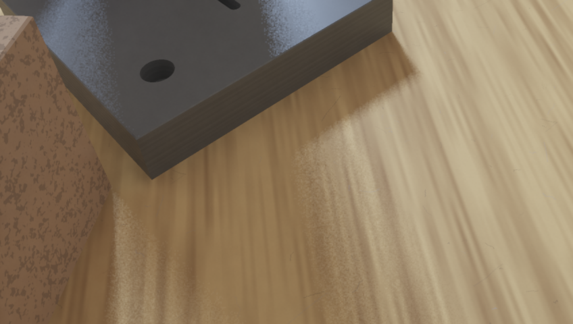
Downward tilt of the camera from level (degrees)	47
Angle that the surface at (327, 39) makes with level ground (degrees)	90
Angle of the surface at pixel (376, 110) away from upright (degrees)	90
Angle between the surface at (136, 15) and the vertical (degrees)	90
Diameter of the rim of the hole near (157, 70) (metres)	0.015
